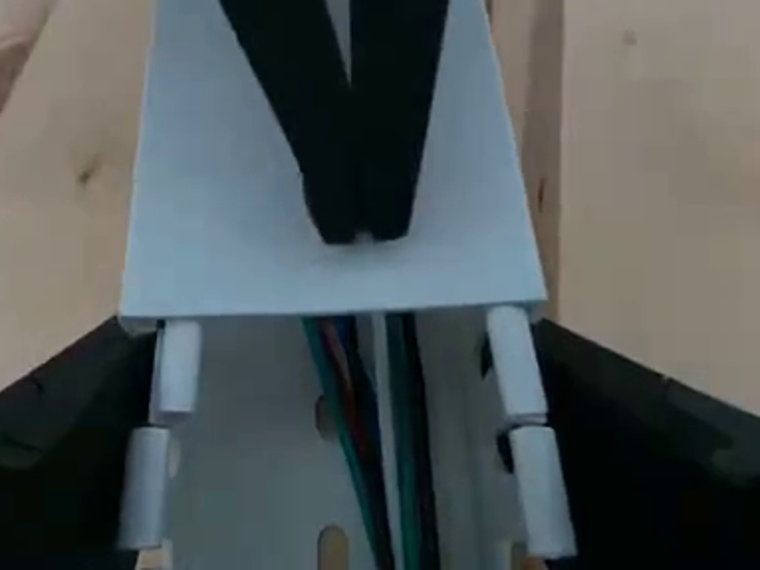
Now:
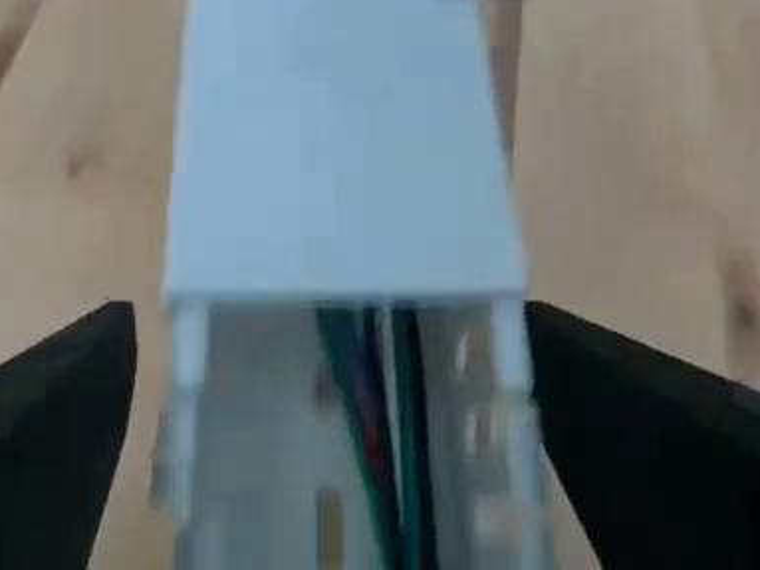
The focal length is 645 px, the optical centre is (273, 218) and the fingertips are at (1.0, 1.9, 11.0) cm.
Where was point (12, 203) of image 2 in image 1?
[20, 217]
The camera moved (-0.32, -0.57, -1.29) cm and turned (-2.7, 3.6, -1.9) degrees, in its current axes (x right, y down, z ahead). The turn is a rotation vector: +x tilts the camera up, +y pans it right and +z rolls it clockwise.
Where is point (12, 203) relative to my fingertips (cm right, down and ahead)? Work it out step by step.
Match in image 1: (20, 217)
Lens distortion: small
Without the rotation = (20, 217) rotated by (2.7, -3.6, 1.9) degrees = (-28, 177)
Disparity in x = -28 - 12 = -40 px
Pixels from centre = -28 - 273 = -301 px
Depth = (focal length * move right - pixels from centre * move ahead) / disparity = (645 * (-0.32) - (-301) * (-1.29)) / (-40) = (-206.4 - 388.29) / (-40) = -594.69 / (-40) = 14.9 cm
Right of the camera = (x - centre x) * depth / focal length = (12 - 273) * 14.9 / 645 = -6.0 cm
Down from the camera = (y - centre y) * depth / focal length = (203 - 218) * 14.9 / 645 = -0.3 cm
From the fingertips = (right, down, depth) - fingertips = (-6.0, -0.3, 14.9) - (1.0, 1.9, 11.0) = (-7.0, -2.2, 3.9) cm
If I closed now, would that point be between the fingertips? no
